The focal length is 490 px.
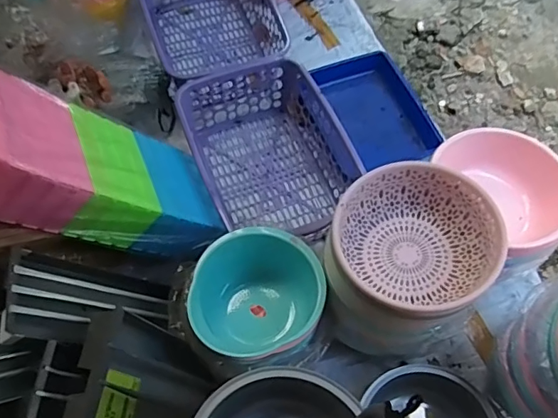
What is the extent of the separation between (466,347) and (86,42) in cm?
101.7

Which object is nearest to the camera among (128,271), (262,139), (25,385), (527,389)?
(25,385)

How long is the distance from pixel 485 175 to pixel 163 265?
0.68 metres

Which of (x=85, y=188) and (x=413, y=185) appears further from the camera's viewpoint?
(x=413, y=185)

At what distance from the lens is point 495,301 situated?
1.04m

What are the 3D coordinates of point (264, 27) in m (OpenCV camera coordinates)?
(-0.045, -0.465, 1.372)

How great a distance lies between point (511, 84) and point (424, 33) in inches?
14.69

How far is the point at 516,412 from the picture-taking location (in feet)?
2.69

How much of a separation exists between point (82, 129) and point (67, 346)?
37.4cm

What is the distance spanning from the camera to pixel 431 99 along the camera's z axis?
190.6 centimetres

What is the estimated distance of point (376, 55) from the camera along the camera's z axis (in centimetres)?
130.5

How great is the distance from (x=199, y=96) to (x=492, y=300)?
0.79 metres

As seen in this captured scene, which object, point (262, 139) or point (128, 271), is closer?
point (128, 271)

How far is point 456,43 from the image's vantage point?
2021mm

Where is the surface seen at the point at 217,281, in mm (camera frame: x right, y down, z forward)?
(-114, 136, 876)

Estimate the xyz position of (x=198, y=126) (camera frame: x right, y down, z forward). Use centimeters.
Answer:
(-19.7, -18.8, 120.5)

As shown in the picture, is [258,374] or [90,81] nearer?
[258,374]

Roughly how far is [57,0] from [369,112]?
2.472 feet

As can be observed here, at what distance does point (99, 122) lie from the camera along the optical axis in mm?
916

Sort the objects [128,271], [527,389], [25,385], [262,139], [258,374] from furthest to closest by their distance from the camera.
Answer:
[262,139] > [128,271] > [527,389] > [25,385] > [258,374]

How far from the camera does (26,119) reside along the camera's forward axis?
2.422ft

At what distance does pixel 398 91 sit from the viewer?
1269 mm

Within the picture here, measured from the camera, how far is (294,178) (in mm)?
1176
